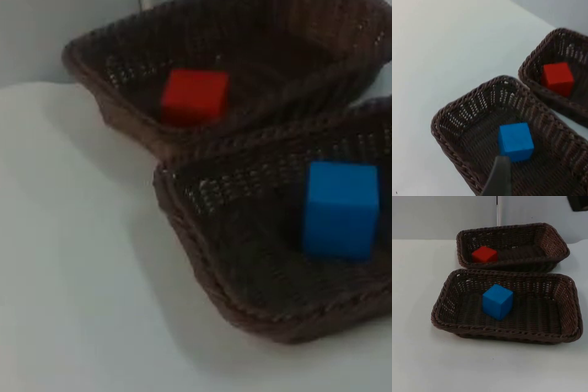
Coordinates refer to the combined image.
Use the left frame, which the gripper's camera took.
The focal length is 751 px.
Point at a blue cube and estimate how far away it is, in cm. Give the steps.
Position in the image: (342, 209)
Opposite edges: (337, 258), (345, 162)
Apparent size = sqrt((345 - 337)^2 + (258 - 162)^2) = 96 px
True size: about 7.0 cm
Distance from the camera = focal length * true size / apparent size = 751 * 7.0 / 96 = 54.8 cm
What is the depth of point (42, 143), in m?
0.702
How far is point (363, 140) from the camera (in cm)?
61.5
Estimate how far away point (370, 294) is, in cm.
47.0
